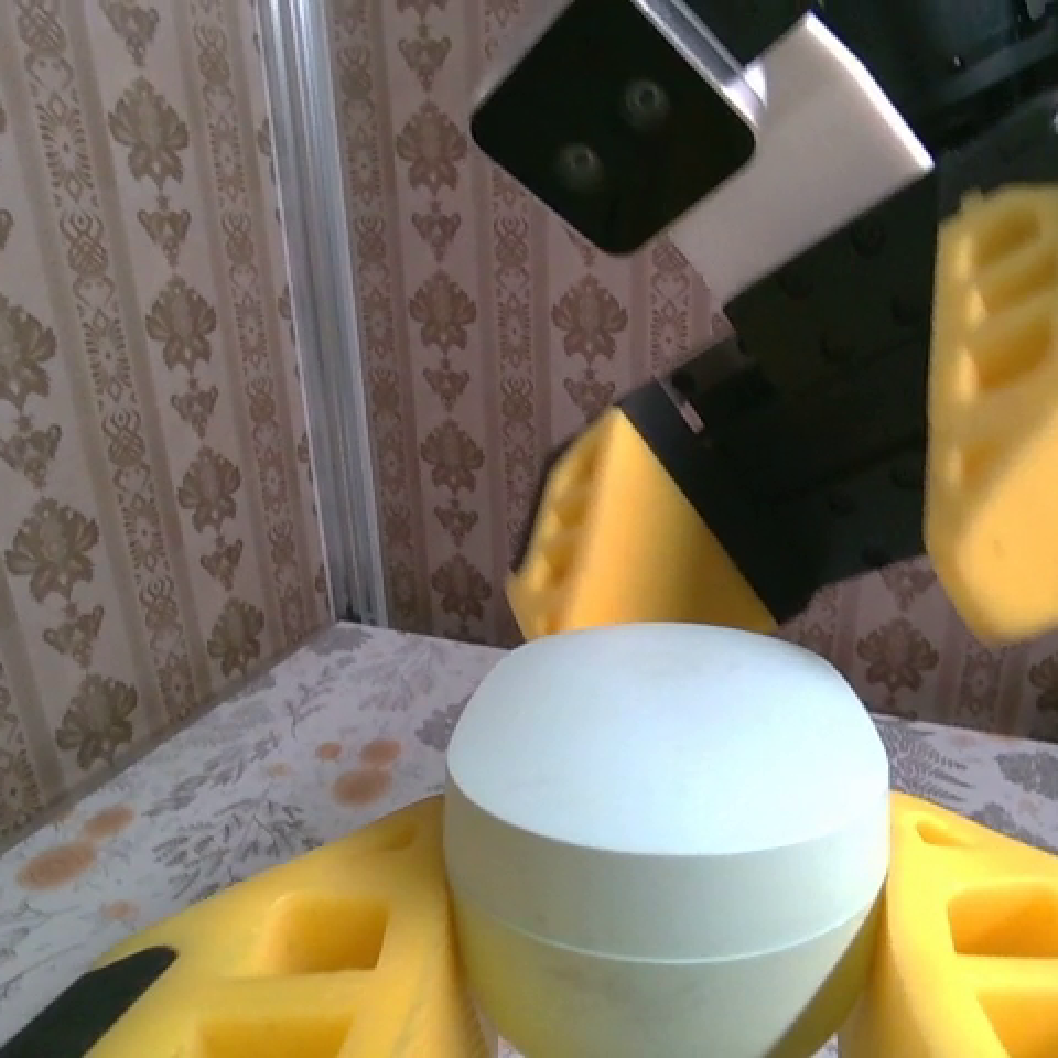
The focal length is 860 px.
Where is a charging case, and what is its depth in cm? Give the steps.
Pixel: (666, 794)
Edge pixels: (444, 840), (887, 840)
Apparent span = 887 - 444 = 443 px
True span ~ 3.5 cm
Distance from the camera = focal length * true span / apparent span = 860 * 3.5 / 443 = 6.8 cm
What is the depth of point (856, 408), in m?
0.172
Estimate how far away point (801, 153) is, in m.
0.153
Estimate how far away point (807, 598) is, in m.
0.196
